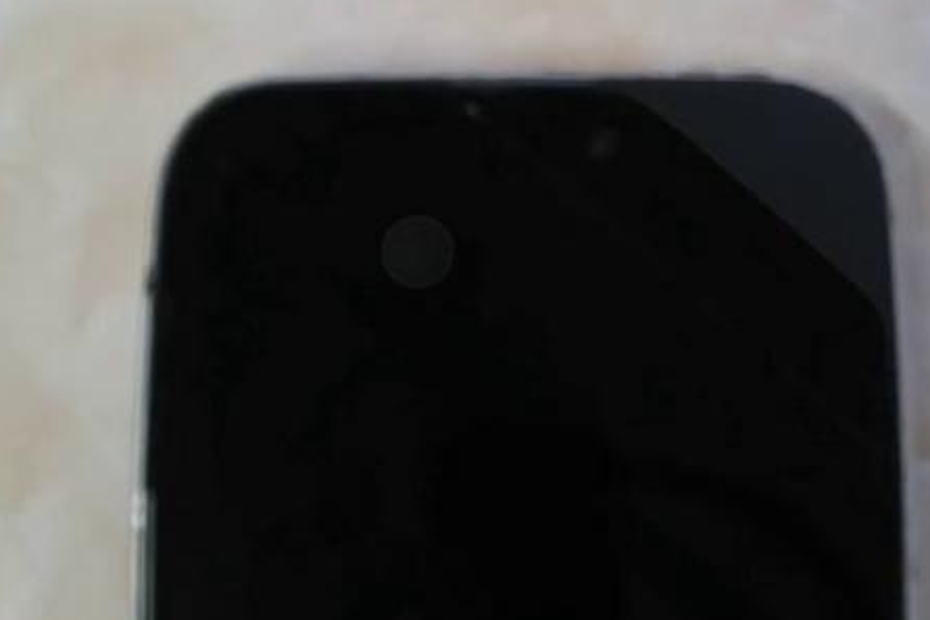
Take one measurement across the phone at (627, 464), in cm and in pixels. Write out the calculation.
Real size ~ 6.9 cm
Endpoints: (144, 464), (899, 464)
Size in pixels = 899 - 144 = 755 px
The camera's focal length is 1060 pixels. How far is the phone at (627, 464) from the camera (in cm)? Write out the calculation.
Depth = focal length * real size / size in pixels = 1060 * 6.9 / 755 = 9.7 cm
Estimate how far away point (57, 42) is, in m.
0.112
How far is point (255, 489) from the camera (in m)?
0.094
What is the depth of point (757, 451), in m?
0.094
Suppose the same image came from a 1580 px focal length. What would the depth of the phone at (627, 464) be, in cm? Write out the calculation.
Depth = focal length * real size / size in pixels = 1580 * 6.9 / 755 = 14.4 cm
